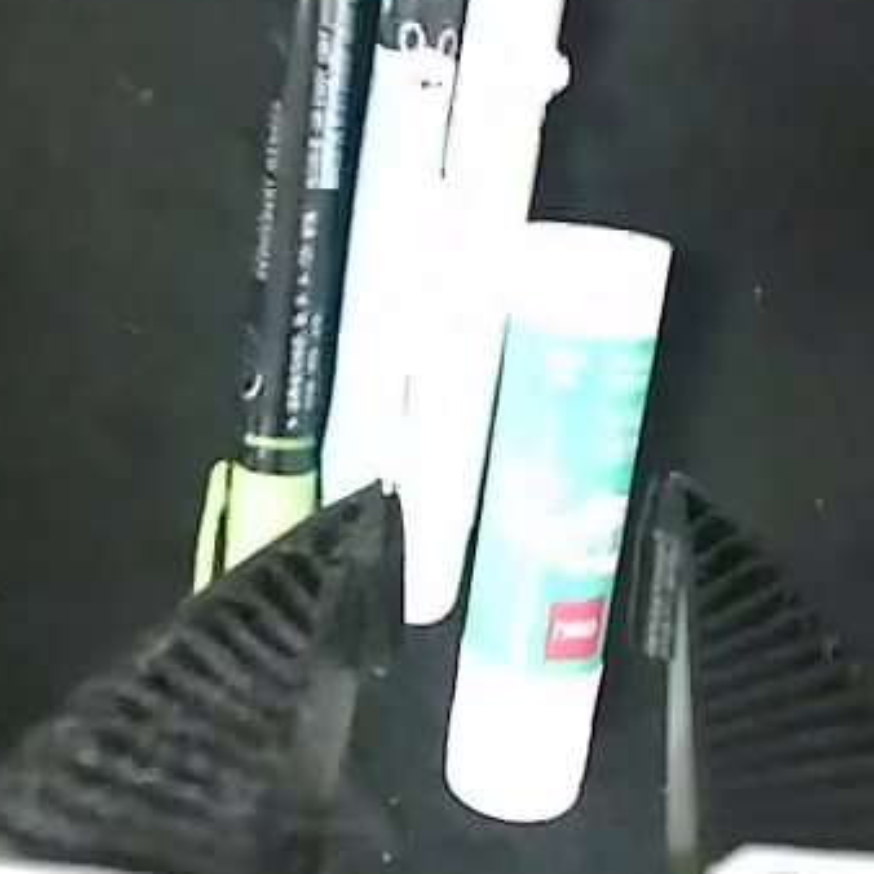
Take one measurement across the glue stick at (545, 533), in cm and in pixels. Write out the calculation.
Real span ~ 8.6 cm
Edge pixels: (498, 817), (596, 227)
Span in pixels = sqrt((596 - 498)**2 + (817 - 227)**2) = 598 px
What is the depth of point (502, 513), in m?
0.162
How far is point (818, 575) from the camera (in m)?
0.175
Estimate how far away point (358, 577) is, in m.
0.118
